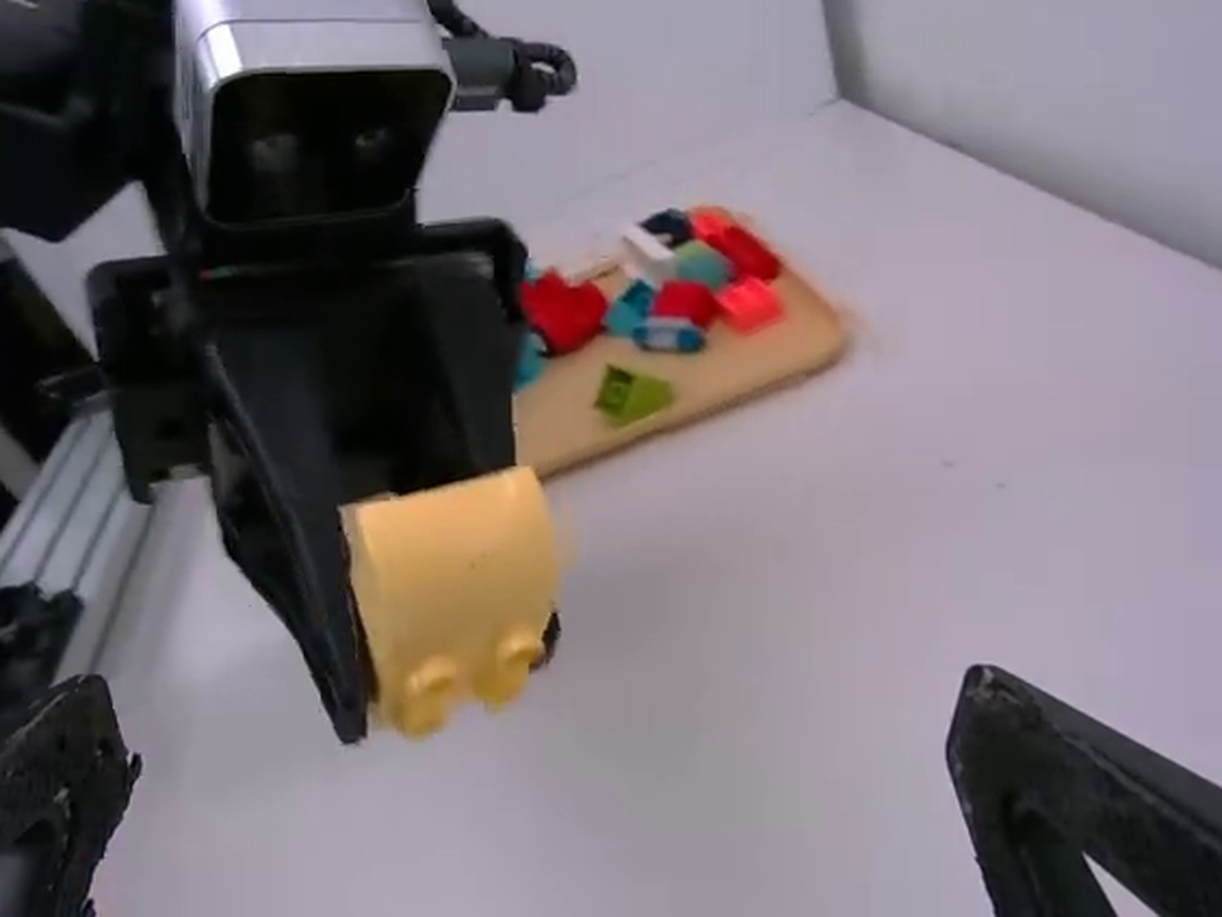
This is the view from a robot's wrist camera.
The yellow block is approximately 1.3 inches in width.
